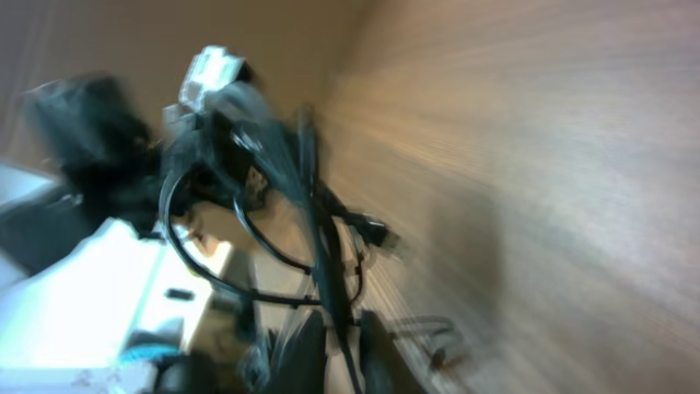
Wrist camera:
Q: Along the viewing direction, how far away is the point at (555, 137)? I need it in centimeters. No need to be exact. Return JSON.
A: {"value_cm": 26}
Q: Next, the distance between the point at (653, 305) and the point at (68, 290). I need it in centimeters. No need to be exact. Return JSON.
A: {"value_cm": 314}
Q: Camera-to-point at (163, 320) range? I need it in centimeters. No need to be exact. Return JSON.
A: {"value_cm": 258}
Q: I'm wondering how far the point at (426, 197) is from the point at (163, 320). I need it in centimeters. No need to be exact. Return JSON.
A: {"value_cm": 278}
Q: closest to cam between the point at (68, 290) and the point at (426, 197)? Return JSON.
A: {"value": "point at (426, 197)"}
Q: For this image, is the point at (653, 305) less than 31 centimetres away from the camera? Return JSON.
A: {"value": true}
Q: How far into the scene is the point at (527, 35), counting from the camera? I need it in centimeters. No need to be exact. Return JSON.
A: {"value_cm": 32}
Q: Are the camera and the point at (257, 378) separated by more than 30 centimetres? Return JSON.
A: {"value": true}
